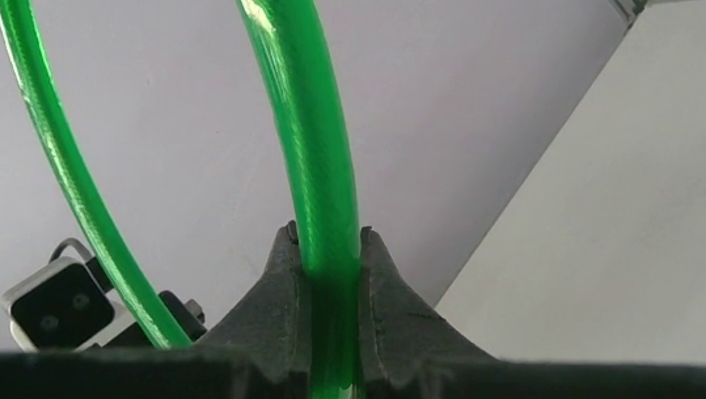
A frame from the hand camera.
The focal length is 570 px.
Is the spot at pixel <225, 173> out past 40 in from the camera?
Nope
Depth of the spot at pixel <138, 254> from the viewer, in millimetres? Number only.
671
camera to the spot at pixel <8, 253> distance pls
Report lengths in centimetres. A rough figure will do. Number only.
62
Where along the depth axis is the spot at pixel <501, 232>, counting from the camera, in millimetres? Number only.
726
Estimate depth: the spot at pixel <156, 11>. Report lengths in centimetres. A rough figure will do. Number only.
62
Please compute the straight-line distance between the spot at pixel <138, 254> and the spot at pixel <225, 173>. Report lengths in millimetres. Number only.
141
